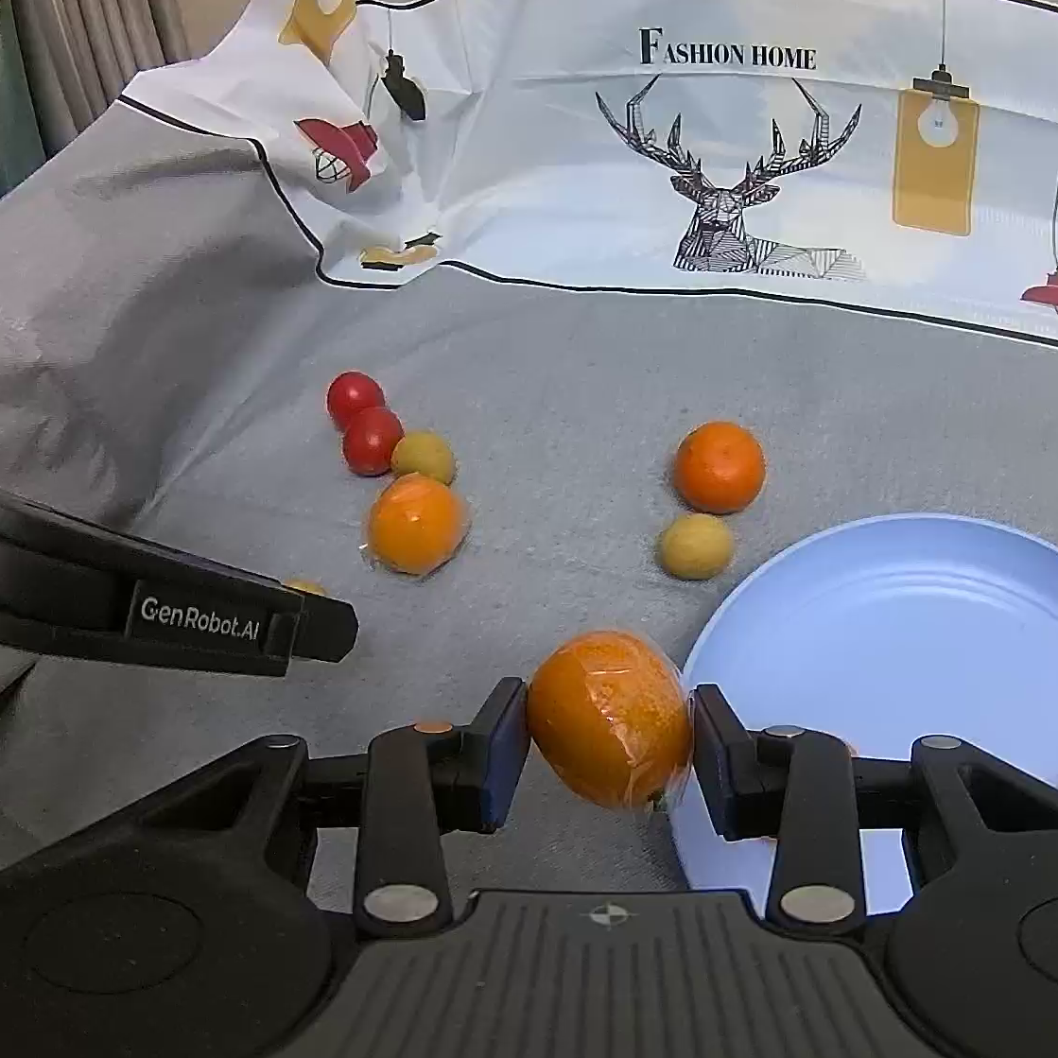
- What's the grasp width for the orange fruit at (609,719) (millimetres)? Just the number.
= 31
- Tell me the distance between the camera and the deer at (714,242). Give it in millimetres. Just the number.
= 464
